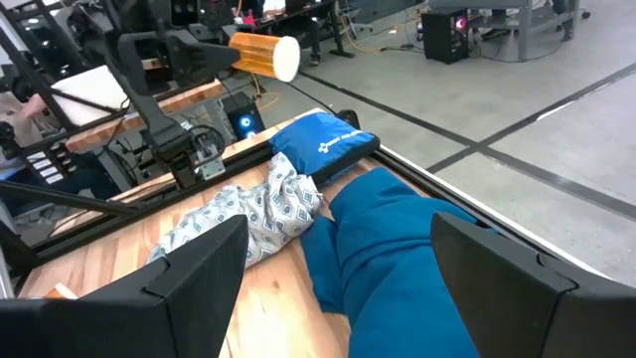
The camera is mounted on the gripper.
Report the depth value at the surface at 515,313. In cm, please.
Answer:
6.8
Report the depth value at the surface at 552,156. In cm, please.
Answer:
183.3
Report the depth value at the surface at 241,233. In cm, please.
Answer:
10.0
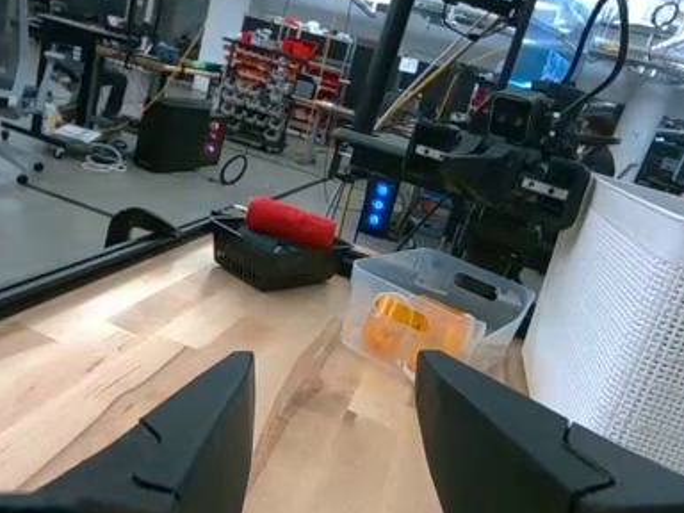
Report the depth value at the surface at 558,433. In cm, please.
Answer:
7.4
Report the depth value at the surface at 104,280. In cm, please.
Answer:
54.6
Report the depth value at the surface at 437,447. In cm, please.
Answer:
9.6
